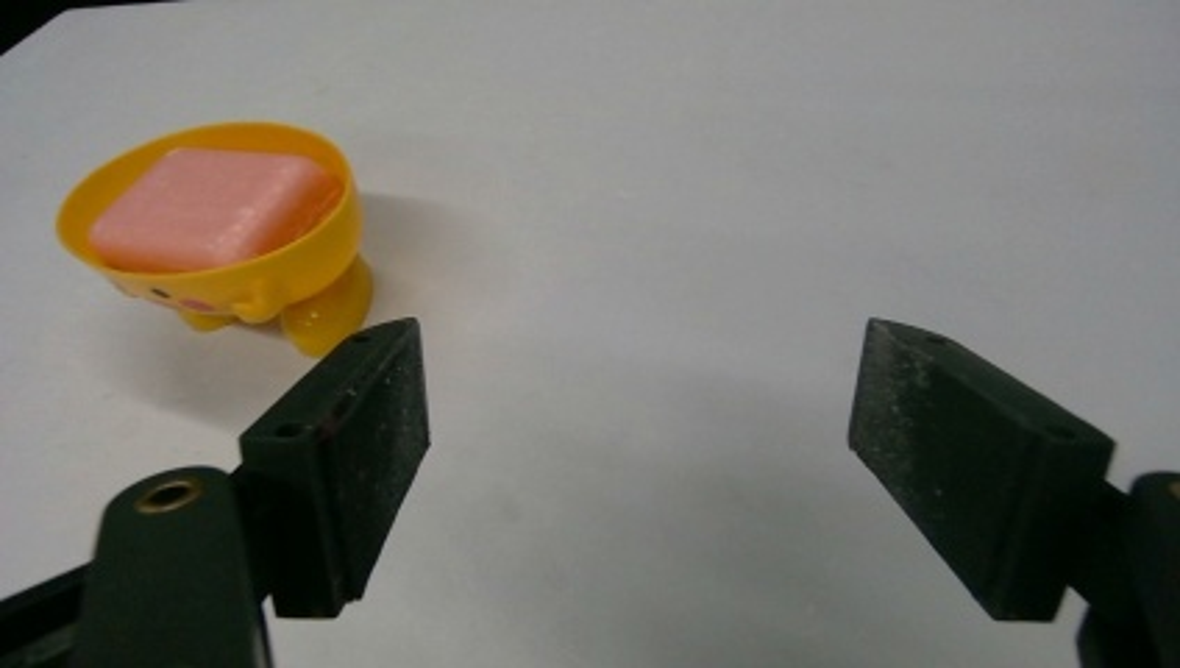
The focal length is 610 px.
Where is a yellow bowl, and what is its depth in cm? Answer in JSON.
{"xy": [304, 285], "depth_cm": 19.4}
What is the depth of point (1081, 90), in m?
0.23
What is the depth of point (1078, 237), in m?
0.19
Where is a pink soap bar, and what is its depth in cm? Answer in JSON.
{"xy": [218, 204], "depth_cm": 20.1}
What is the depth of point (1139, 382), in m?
0.16
